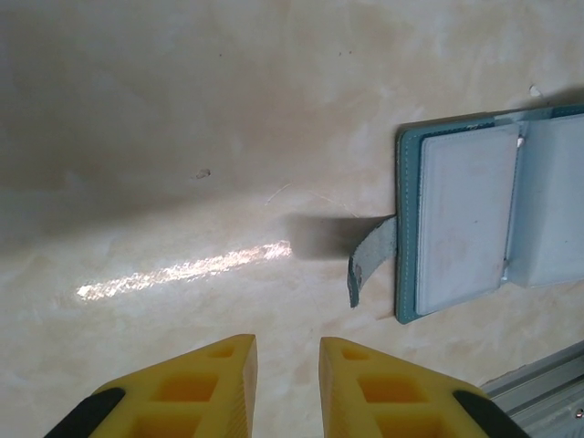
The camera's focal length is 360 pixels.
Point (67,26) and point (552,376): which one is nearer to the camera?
Point (67,26) is the nearer one.
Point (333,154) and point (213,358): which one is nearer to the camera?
Point (213,358) is the nearer one.
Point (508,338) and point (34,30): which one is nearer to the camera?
Point (34,30) is the nearer one.
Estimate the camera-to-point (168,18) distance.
Roughly 118 mm.
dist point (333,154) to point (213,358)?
Around 104 mm.
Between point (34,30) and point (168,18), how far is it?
Around 39 mm, point to point.
